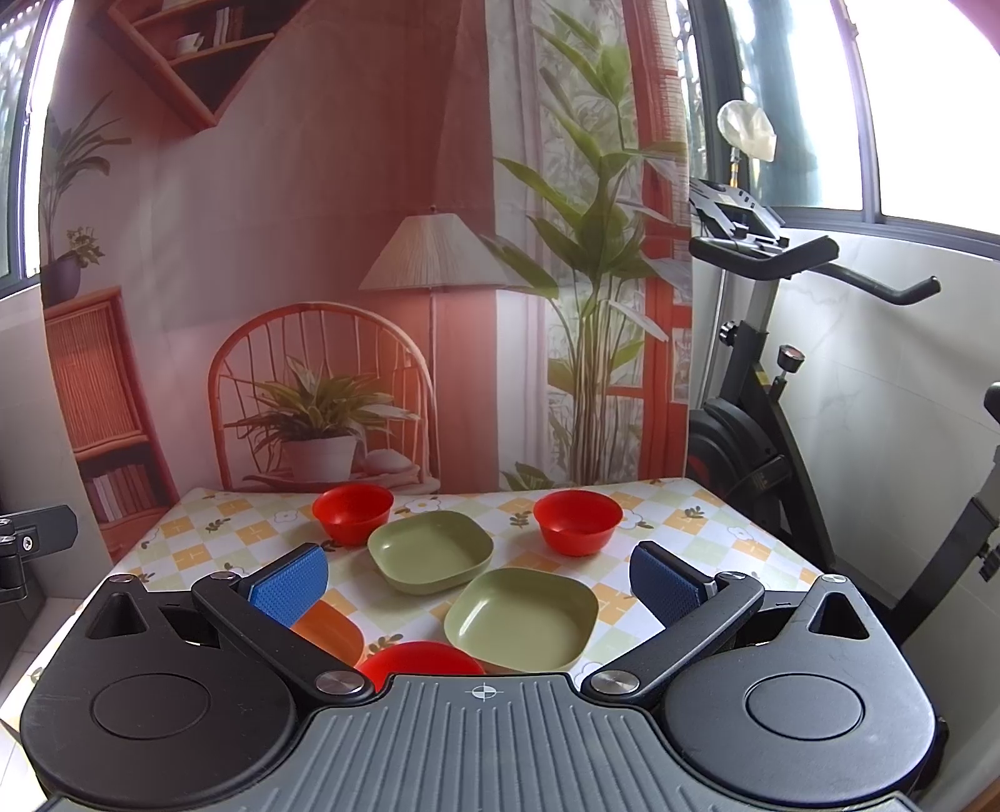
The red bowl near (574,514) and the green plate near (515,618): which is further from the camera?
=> the red bowl
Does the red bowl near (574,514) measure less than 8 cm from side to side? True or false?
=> false
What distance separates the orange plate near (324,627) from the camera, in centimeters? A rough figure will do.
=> ~46 cm
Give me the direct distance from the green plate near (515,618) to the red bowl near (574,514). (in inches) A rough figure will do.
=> ~8 in
